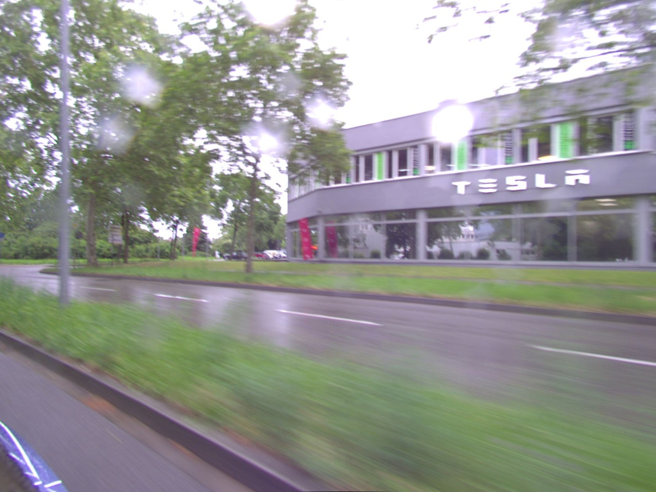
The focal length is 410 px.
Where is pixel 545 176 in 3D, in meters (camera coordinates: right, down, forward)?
(10.13, -3.12, 18.63)

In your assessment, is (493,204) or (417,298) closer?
(417,298)

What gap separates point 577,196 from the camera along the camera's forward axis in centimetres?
1783

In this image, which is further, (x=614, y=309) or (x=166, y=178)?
(x=166, y=178)

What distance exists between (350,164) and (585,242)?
1107 cm

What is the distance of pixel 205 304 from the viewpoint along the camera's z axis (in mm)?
11930

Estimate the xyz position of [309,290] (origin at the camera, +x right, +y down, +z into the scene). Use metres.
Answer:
(-0.62, 1.45, 13.73)

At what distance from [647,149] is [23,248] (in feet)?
227

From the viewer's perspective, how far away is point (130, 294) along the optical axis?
15374mm

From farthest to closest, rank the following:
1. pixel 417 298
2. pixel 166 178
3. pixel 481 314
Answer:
pixel 166 178 → pixel 417 298 → pixel 481 314

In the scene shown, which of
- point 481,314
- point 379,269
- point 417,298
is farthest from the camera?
point 379,269

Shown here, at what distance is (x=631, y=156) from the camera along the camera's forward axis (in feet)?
54.6

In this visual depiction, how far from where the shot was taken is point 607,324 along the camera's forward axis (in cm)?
785

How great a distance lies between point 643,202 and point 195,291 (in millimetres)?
18562

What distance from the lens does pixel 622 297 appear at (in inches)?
362

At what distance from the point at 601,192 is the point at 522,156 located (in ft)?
12.7

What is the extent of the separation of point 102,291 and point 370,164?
62.8ft

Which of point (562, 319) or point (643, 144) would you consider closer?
point (562, 319)

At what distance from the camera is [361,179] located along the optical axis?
25.4m

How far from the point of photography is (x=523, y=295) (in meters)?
9.55

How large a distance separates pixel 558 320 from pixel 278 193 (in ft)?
54.8

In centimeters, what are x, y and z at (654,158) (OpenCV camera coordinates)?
(1332, -347, 1615)

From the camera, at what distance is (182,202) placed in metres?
25.6
